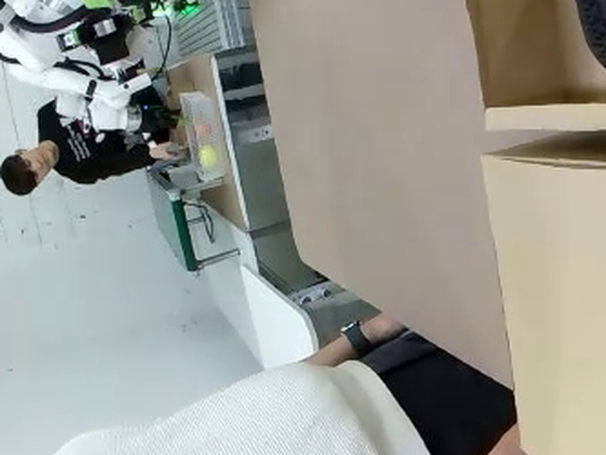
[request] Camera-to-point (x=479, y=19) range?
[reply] The camera is 0.42 meters from point (x=479, y=19).
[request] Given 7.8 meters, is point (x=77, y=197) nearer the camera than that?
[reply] Yes
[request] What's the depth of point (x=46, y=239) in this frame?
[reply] Roughly 3.39 meters.
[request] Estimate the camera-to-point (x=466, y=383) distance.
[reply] 0.78 meters from the camera.
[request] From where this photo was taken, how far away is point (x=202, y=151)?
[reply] Looks like 2.27 meters.
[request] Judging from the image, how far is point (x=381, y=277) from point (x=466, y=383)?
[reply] Around 0.19 meters.
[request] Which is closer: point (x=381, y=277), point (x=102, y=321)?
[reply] The closer one is point (x=381, y=277).
